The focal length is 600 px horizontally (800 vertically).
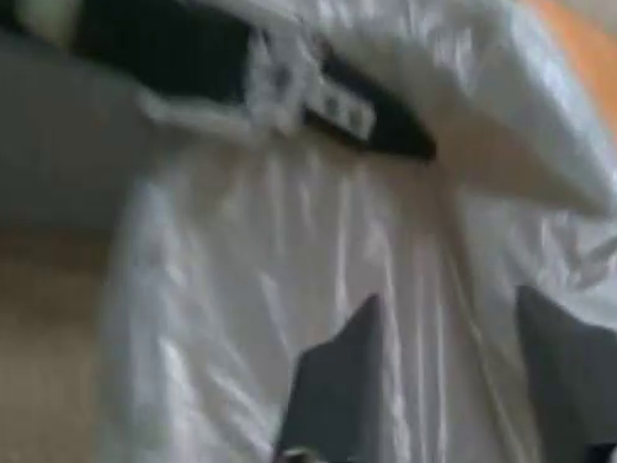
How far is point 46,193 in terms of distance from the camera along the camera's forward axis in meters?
0.683

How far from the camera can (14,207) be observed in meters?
0.684

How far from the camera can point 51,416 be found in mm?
612

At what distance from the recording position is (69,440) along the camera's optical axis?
606mm

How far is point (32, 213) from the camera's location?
692 mm

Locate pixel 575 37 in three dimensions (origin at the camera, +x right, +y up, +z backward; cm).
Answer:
(23.1, 12.7, -49.6)

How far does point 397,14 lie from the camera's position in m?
0.210

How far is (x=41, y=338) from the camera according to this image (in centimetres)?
65.4

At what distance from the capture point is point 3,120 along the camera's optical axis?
0.635 meters

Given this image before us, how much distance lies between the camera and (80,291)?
0.704 metres
